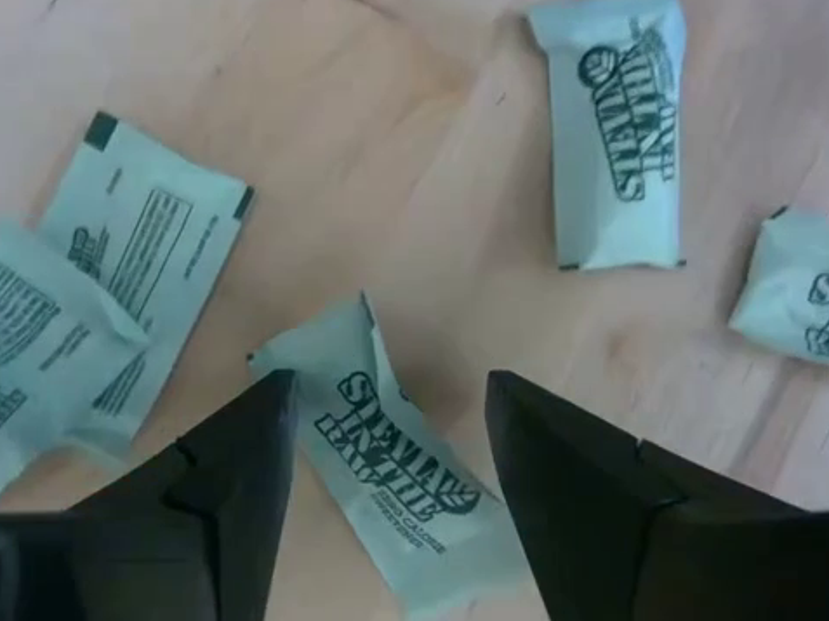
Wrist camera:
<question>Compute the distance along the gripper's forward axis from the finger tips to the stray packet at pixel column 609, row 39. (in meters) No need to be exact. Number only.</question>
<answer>0.03</answer>
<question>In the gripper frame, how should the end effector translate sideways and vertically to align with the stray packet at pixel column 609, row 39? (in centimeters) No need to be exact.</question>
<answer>4 to the right, 7 up</answer>
